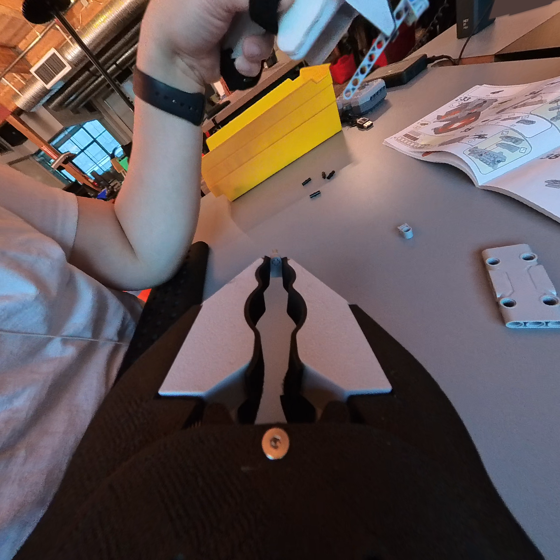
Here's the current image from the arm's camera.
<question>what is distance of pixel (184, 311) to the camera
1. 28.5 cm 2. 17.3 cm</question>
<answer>1</answer>
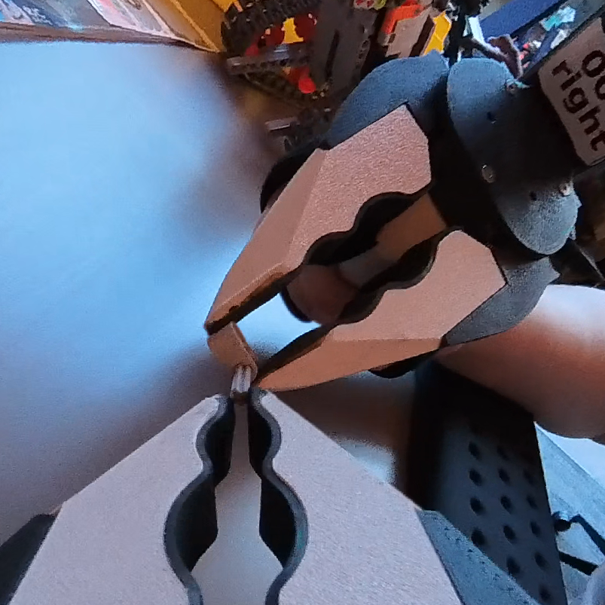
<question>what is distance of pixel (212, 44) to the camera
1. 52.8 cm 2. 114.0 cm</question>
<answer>1</answer>
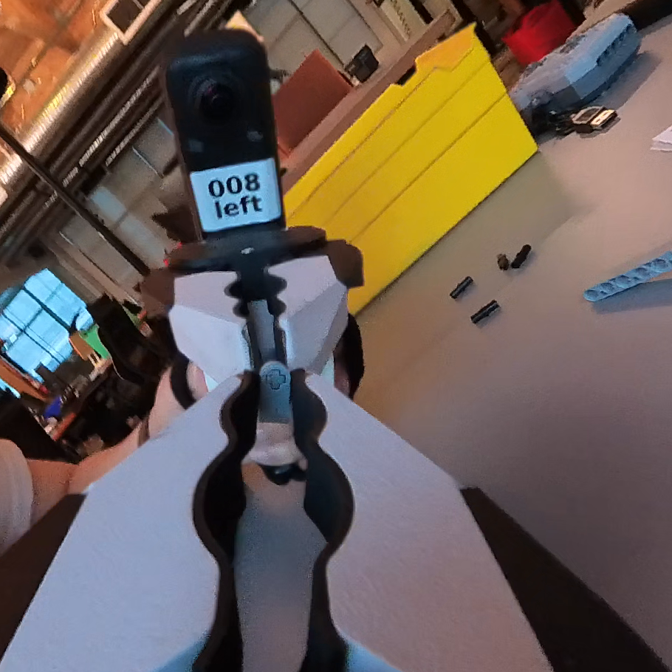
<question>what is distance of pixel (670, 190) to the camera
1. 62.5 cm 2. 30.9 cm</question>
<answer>2</answer>
